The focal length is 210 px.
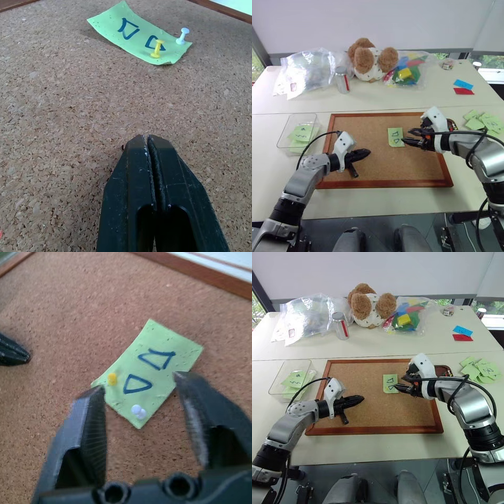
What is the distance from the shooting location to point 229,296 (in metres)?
0.19

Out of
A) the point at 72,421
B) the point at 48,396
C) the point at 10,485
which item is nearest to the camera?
the point at 72,421

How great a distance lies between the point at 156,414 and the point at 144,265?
170 mm

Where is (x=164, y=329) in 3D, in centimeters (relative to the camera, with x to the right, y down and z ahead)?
(3.4, -4.3, 18.5)

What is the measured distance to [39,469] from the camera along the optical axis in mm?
144

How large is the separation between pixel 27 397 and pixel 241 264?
247 mm

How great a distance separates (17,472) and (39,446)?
0.02 metres

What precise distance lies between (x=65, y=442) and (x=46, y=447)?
0.312 ft

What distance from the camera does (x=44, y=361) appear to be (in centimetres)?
18.7

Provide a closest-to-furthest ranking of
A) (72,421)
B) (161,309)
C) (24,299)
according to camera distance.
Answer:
(72,421), (161,309), (24,299)

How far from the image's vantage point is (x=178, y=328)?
0.18 metres

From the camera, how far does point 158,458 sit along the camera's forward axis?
0.454 ft

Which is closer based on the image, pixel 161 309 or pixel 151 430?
pixel 151 430

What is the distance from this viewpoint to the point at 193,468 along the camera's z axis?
0.13m

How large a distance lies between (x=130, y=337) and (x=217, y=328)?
0.07 meters

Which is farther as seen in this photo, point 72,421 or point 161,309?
point 161,309

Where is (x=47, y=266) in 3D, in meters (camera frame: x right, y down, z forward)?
(-0.097, -0.140, 0.254)

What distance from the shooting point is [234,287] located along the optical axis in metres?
0.20

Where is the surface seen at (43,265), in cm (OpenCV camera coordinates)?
(-10.4, -14.2, 25.6)

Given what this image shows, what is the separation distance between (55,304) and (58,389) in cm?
10.2

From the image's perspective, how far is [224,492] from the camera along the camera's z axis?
50mm

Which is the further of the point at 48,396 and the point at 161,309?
the point at 161,309

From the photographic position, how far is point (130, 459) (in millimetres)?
140
